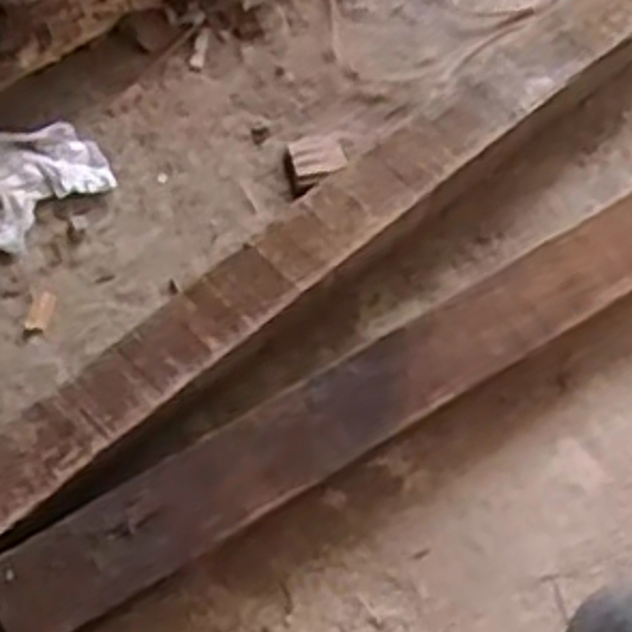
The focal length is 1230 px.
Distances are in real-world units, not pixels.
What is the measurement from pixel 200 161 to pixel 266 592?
31.4 cm

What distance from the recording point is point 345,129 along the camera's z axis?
0.900 metres

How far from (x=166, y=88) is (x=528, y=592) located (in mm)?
434

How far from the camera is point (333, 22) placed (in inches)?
36.72

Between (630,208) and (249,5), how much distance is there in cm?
32.0

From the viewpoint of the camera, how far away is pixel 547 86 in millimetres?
872

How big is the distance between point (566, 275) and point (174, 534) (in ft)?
1.020

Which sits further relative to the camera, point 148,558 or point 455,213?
point 455,213

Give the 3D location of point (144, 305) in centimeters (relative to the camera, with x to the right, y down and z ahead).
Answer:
(-11.8, -0.7, 83.8)

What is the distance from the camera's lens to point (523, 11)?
967 millimetres

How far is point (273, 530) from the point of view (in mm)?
765

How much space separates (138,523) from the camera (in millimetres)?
720

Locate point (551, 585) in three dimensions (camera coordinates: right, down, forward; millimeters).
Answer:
(145, 168, 785)

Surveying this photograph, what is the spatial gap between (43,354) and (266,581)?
0.690 ft

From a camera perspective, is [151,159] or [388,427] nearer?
[388,427]

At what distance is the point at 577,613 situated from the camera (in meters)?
0.743

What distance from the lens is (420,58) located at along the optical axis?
36.90 inches

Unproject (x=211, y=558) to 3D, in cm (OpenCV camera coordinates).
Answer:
(-6.6, 15.1, 75.9)

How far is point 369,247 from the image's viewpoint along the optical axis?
2.686ft

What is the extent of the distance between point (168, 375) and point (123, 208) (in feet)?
0.532
